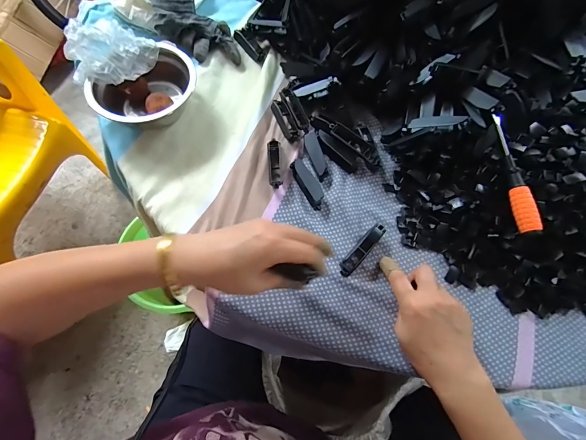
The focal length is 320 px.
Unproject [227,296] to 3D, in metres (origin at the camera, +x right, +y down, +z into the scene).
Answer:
(-0.072, 0.084, 0.354)

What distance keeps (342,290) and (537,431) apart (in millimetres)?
931

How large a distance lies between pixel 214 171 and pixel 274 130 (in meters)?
0.102

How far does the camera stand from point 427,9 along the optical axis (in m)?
0.426

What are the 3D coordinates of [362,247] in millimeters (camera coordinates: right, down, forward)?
(80, 32, 372)

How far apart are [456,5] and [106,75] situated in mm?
465

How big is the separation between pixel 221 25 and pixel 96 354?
1.072m

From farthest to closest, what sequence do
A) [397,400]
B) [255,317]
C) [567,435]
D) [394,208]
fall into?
[567,435], [397,400], [394,208], [255,317]

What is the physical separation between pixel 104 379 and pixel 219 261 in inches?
41.09

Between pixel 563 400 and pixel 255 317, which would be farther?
pixel 563 400

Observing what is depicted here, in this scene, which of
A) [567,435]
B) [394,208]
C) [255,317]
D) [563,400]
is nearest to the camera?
[255,317]

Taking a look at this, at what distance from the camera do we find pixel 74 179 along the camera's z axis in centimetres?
132.4

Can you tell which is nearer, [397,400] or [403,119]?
[403,119]

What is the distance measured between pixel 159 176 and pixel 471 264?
0.400 m

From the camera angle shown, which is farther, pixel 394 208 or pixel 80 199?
pixel 80 199

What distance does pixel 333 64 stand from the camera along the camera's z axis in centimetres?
44.3

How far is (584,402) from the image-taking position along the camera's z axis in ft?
3.525

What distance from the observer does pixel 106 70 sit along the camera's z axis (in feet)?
1.352

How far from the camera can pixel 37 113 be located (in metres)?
0.968

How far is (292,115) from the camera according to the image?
1.460ft

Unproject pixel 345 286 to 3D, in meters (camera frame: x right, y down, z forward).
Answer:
(0.060, 0.077, 0.366)

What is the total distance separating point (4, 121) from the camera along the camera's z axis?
94.9 cm

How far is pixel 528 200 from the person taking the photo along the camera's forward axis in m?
0.350
